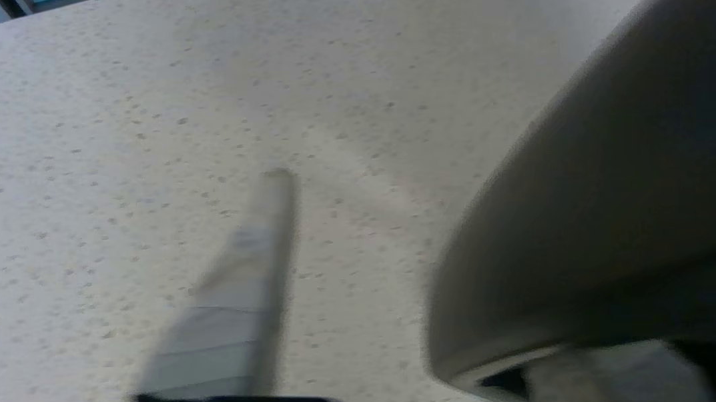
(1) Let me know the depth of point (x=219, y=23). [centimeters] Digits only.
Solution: 24.9
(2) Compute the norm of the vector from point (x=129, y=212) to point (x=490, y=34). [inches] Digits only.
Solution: 8.6
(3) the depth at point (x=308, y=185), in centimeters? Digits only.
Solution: 20.5
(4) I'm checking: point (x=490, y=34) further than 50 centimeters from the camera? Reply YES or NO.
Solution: NO
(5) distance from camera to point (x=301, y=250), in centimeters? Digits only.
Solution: 19.1
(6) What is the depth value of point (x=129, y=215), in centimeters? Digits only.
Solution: 19.3
